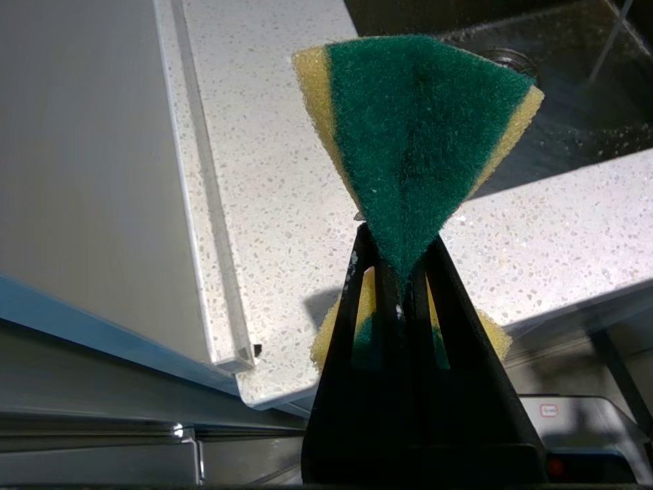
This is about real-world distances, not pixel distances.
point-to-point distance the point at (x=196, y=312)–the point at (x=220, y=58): 24 centimetres
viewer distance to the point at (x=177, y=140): 33 centimetres
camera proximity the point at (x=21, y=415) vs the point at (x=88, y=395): the point at (x=21, y=415)
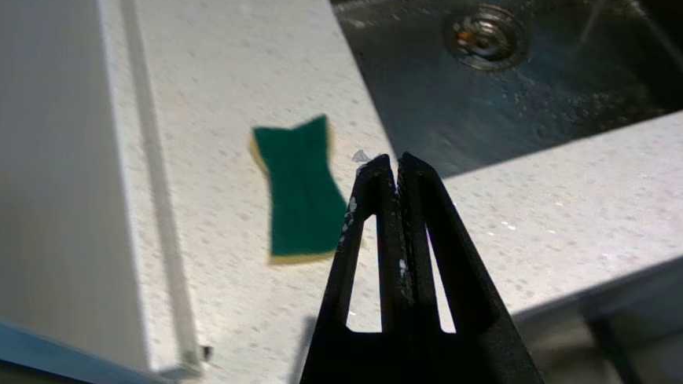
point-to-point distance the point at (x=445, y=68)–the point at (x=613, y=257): 41 centimetres
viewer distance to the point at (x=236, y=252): 32 centimetres
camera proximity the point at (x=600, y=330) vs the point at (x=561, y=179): the point at (x=561, y=179)
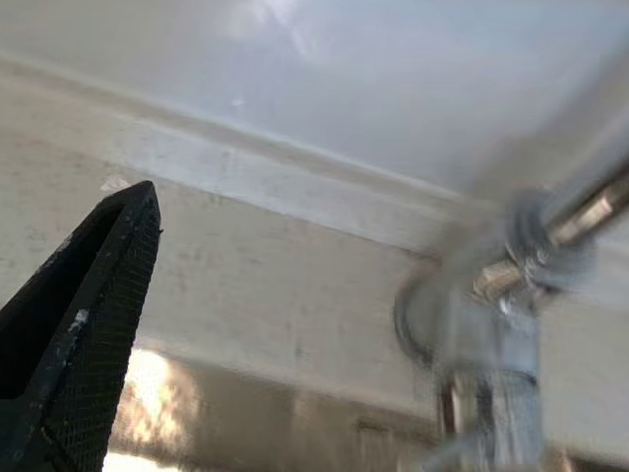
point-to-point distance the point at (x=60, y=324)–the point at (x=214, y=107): 23 centimetres
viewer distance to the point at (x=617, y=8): 23 centimetres
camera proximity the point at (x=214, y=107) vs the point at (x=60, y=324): the point at (x=60, y=324)
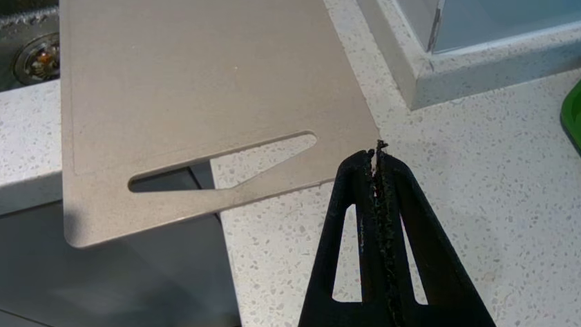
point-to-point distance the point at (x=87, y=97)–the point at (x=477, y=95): 33 centimetres
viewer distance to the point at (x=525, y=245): 30 centimetres
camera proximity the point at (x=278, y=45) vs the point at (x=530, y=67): the point at (x=530, y=67)
